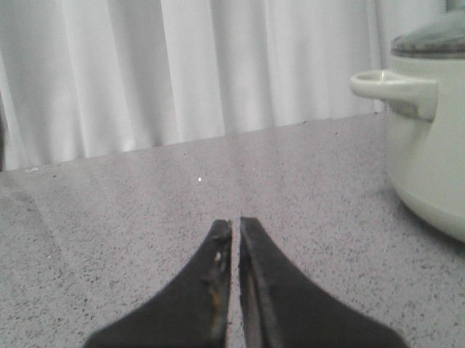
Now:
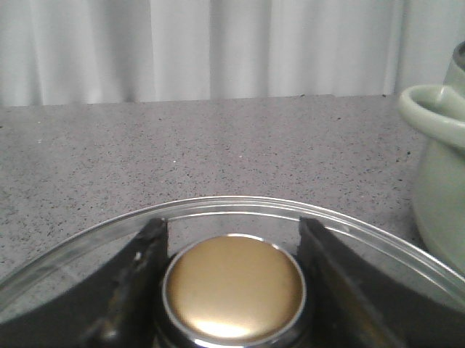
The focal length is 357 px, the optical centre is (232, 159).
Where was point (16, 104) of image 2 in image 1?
[64, 159]
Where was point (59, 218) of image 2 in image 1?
[114, 224]
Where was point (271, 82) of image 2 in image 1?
[275, 114]
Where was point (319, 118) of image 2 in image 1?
[319, 135]
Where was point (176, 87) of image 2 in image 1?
[196, 128]
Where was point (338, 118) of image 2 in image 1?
[336, 133]
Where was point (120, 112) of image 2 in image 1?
[151, 153]
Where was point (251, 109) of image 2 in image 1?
[261, 137]
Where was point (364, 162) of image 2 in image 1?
[357, 159]
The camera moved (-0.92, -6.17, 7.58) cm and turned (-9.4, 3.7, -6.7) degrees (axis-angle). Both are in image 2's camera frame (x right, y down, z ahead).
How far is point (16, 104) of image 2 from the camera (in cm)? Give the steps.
Same point in image 1: (64, 159)
Lens distortion: small
Without the rotation = (64, 159) rotated by (9.4, -3.7, 6.7) degrees = (36, 77)
Shift in y = 77 - 104 = -27 px
Pixels from centre = 77 - 159 = -82 px
Depth = (focal length * move down - pixels from centre * move ahead) / shift = (357 * (-6.17) - (-82) * 7.58) / (-27) = (-2202.69 - (-621.56)) / (-27) = -1581.13 / (-27) = 58.6 cm
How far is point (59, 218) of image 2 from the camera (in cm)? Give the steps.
Same point in image 1: (114, 224)
Lens distortion: small
Without the rotation = (114, 224) rotated by (9.4, -3.7, 6.7) degrees = (86, 150)
Shift in y = 150 - 218 = -68 px
Pixels from centre = 150 - 159 = -9 px
Depth = (focal length * move down - pixels from centre * move ahead) / shift = (357 * (-6.17) - (-9) * 7.58) / (-68) = (-2202.69 - (-68.22)) / (-68) = -2134.47 / (-68) = 31.4 cm
